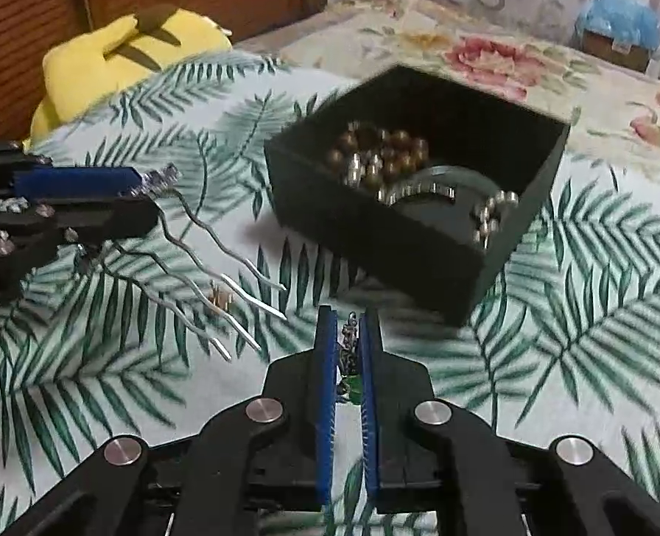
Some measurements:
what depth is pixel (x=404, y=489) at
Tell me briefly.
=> About 7.1 cm.
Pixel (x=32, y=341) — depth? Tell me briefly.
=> 21.5 cm from the camera.
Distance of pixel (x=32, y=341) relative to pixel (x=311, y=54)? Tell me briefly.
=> About 96.4 cm, straight-line.
